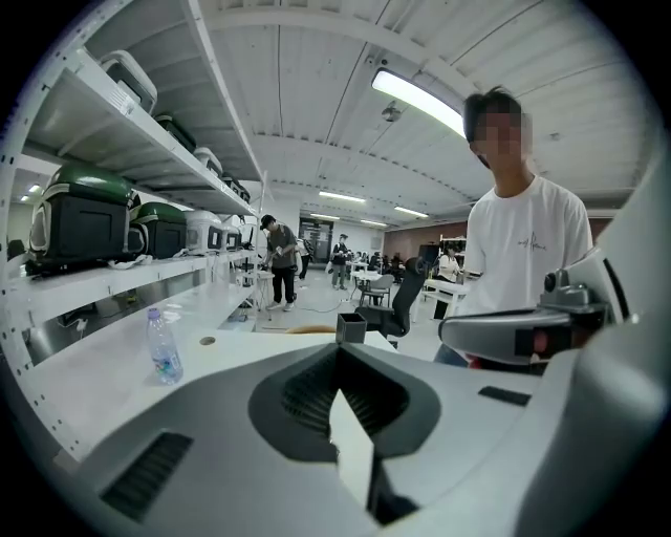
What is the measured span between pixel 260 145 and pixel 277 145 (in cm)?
28.6

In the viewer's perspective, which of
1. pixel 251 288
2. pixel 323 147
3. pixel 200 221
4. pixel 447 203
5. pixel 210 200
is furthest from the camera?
pixel 447 203

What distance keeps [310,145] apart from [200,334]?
2.817 m

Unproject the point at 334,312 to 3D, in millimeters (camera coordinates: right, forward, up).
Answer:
(-16, 2790, -777)

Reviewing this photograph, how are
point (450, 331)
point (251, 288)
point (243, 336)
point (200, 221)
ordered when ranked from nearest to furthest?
point (450, 331) < point (243, 336) < point (200, 221) < point (251, 288)

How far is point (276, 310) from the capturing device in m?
2.500

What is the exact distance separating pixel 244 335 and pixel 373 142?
2.829 meters

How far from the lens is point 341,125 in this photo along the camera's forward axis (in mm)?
1742

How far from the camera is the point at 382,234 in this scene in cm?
524.3

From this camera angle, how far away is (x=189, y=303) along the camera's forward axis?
3.117 ft

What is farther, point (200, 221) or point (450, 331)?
point (200, 221)

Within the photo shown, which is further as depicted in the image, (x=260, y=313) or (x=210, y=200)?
(x=260, y=313)

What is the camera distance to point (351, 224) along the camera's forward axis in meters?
4.993

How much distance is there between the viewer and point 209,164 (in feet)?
2.273

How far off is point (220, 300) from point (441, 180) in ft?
13.967

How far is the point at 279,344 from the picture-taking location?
0.533 meters

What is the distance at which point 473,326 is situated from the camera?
0.301ft

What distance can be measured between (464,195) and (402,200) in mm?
1744

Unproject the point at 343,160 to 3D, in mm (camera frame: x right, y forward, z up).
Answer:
(126, 2380, 1824)

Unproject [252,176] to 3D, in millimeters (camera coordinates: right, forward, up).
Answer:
(-886, 1432, 978)

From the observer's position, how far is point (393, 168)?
260.9 centimetres

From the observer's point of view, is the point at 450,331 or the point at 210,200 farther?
the point at 210,200

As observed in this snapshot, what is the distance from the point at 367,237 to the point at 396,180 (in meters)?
2.205
